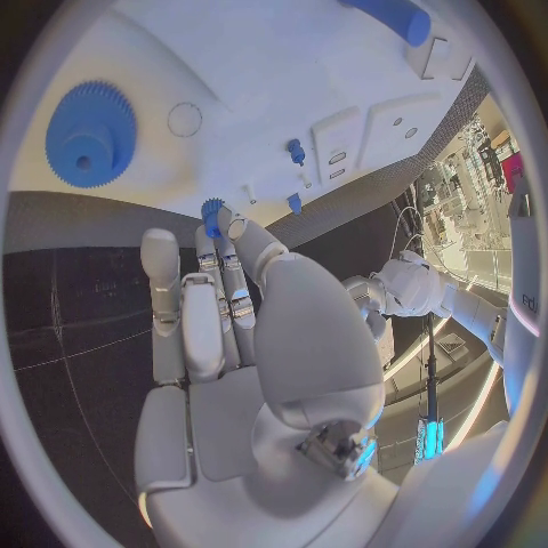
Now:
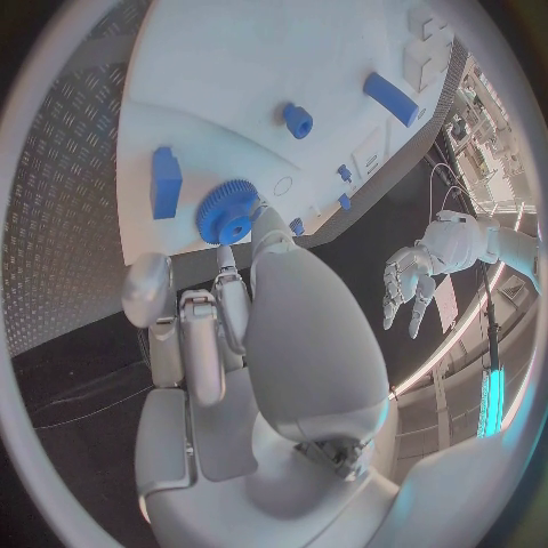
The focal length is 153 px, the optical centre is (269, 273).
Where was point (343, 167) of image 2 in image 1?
[296, 142]
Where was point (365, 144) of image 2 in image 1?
[334, 123]
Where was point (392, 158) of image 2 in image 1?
[362, 178]
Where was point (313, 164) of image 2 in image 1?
[244, 106]
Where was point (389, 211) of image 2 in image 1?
[344, 242]
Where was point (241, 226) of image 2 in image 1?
[93, 156]
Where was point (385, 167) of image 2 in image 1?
[351, 186]
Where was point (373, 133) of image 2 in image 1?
[348, 113]
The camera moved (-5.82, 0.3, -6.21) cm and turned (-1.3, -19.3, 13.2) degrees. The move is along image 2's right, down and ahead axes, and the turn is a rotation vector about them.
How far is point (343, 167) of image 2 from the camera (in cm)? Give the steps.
Match in image 1: (296, 142)
Lens distortion: too large to triangulate
Depth by eye ≈ 17.7 cm
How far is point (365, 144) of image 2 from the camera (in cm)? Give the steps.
Match in image 1: (334, 123)
Lens distortion: too large to triangulate
Depth by eye ≈ 14.8 cm
